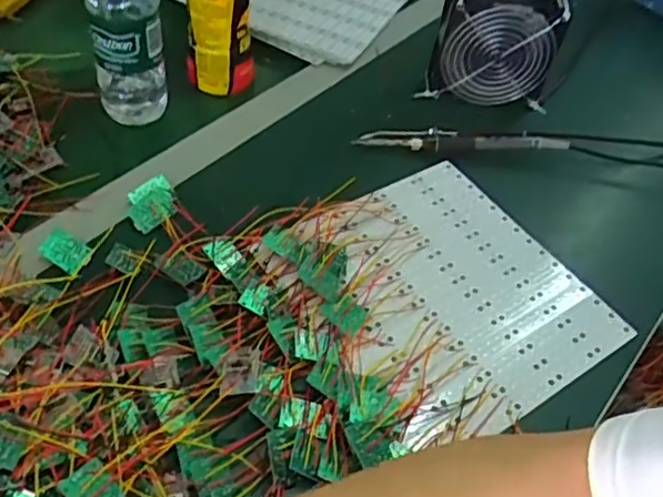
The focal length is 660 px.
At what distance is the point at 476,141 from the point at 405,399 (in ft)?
0.998

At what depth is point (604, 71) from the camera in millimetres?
868

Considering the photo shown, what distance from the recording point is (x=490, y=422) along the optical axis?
48.2cm

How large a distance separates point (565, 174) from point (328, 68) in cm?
28.3

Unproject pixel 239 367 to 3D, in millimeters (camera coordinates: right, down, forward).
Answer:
(-63, 82, 454)

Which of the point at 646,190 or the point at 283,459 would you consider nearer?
the point at 283,459

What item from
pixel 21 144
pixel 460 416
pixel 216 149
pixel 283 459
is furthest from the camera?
pixel 216 149

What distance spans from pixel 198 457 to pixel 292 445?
0.200ft

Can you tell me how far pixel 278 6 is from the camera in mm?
799

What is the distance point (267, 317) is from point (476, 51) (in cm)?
38.0

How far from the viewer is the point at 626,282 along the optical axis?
750 mm

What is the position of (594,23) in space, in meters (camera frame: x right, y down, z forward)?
(0.371, -0.317, 0.933)

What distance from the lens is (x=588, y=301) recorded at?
0.568 metres

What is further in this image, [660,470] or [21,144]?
[21,144]

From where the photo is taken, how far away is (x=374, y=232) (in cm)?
58.4

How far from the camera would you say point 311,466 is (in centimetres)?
43.0

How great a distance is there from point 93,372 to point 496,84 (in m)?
0.518

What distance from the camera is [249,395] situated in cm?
45.1

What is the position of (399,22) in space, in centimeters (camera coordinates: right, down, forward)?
(8.7, -28.9, 84.8)

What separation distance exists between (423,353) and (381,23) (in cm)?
48.5

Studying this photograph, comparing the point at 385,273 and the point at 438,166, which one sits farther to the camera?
the point at 438,166

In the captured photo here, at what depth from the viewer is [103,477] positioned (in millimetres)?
375

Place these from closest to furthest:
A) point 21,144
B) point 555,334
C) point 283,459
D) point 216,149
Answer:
point 283,459 → point 555,334 → point 21,144 → point 216,149
